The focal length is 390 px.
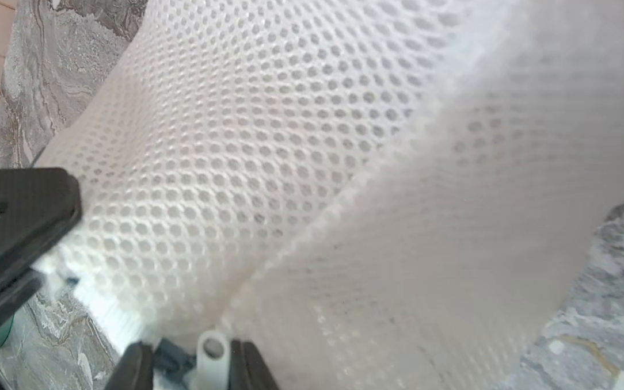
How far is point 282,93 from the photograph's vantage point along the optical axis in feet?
0.321

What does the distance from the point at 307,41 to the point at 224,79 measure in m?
0.023

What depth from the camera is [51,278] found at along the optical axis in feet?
0.262

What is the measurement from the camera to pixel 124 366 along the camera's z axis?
80mm

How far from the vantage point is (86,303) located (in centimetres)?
8.4

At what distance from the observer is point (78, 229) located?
8.2 cm

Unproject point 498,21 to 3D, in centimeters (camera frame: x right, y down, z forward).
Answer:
(3.4, -3.2, 8.5)

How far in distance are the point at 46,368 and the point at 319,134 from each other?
0.400 meters

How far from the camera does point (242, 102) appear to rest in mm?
98

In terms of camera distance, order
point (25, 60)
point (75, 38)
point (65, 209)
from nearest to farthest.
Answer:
1. point (65, 209)
2. point (75, 38)
3. point (25, 60)

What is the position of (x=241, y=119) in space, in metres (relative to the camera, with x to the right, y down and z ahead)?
(-0.018, -0.018, 0.095)

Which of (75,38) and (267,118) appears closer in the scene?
(267,118)

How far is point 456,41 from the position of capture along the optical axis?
0.289 ft

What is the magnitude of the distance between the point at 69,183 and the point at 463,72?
0.091 metres

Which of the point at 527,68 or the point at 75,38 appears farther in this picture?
the point at 75,38

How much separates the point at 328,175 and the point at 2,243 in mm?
75

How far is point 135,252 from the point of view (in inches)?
3.24

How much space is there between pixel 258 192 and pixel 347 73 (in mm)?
35

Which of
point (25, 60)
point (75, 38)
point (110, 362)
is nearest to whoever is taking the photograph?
point (110, 362)

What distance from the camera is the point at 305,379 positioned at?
0.307ft

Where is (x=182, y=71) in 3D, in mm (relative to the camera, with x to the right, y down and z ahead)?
(-37, -34, 106)

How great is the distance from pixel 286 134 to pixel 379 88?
0.076 ft

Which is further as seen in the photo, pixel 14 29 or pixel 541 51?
pixel 14 29
